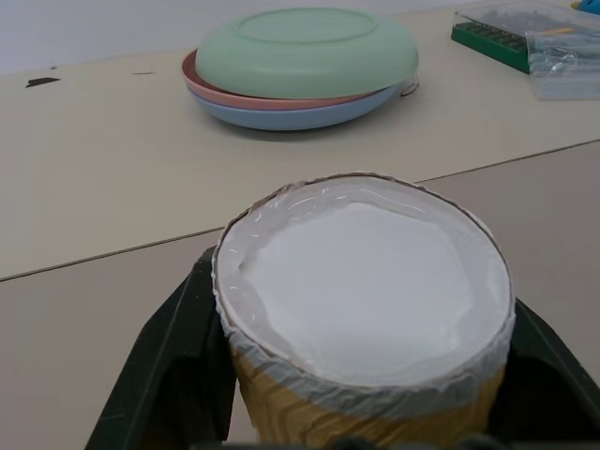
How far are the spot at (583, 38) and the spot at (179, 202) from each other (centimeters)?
Best guess: 39.1 cm.
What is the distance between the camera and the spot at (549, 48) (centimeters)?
33.8 cm from the camera.
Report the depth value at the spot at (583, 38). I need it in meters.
Roughly 0.340 m from the viewpoint.
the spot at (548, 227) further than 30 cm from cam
no
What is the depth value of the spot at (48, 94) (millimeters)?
It's about 398 mm away.
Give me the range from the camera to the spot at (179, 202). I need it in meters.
The depth is 0.228 m.
